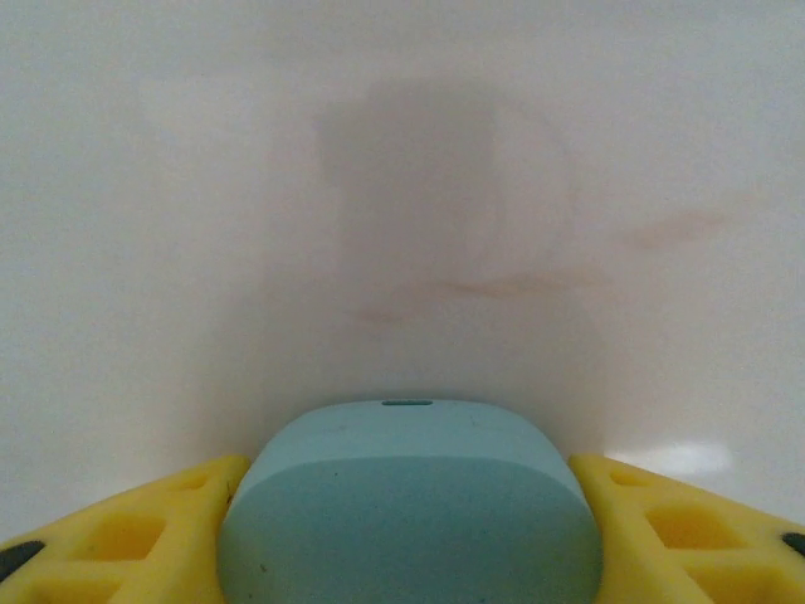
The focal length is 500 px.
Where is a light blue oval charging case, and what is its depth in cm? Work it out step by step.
Position in the image: (379, 502)
Opposite edges: (233, 502), (584, 502)
Size in pixels = 584 − 233 = 351 px
Real size ≈ 4.9 cm
Depth = focal length × real size / size in pixels = 500 × 4.9 / 351 = 7.0 cm
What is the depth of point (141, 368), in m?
0.09
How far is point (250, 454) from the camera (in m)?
0.10
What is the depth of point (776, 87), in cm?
7.7
